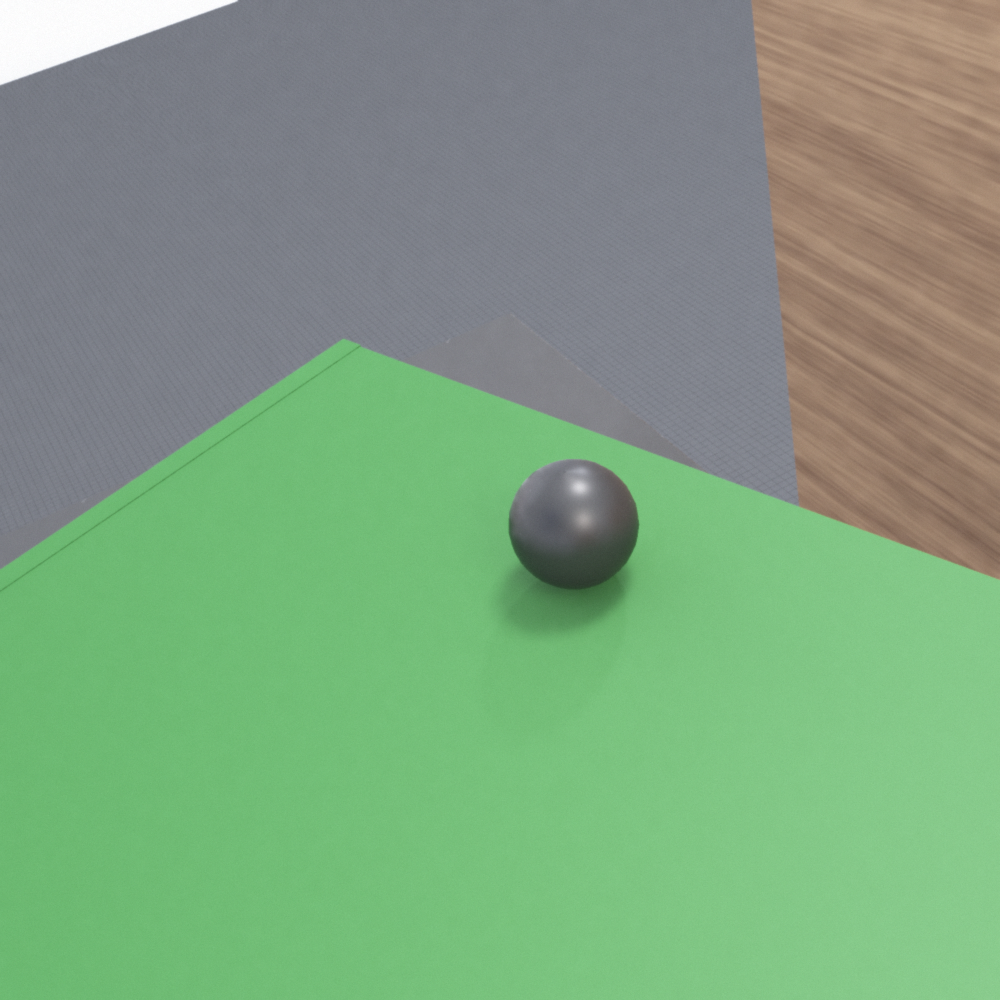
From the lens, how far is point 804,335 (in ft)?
3.886

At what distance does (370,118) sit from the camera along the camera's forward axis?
3655mm

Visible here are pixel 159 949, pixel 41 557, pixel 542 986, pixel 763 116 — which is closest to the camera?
pixel 542 986

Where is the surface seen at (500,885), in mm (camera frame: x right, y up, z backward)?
(0, -97, -374)

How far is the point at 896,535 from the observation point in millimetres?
1189

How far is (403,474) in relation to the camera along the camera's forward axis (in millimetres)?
525

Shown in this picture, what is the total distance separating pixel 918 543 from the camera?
3.816 ft

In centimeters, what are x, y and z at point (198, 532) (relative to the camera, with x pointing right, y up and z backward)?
(-10.6, -1.1, -52.2)

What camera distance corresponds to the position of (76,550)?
0.528m

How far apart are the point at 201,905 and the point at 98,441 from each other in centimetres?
239.7

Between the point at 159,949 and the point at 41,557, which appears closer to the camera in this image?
the point at 159,949

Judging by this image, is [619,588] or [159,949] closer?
[159,949]

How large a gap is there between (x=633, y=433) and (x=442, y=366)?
6.74 inches

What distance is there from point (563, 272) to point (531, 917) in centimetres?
254.1

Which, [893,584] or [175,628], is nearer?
[893,584]

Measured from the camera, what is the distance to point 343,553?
1.626ft

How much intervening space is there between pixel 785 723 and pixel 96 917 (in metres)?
0.190

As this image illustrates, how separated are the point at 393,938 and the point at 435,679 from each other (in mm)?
91

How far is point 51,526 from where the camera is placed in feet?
3.163

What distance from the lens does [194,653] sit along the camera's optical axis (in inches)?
18.48

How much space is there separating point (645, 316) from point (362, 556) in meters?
2.214

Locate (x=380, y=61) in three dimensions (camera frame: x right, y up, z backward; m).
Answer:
(-0.320, 1.173, -3.961)

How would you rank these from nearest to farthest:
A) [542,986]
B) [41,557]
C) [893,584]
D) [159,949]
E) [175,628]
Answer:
[542,986], [159,949], [893,584], [175,628], [41,557]
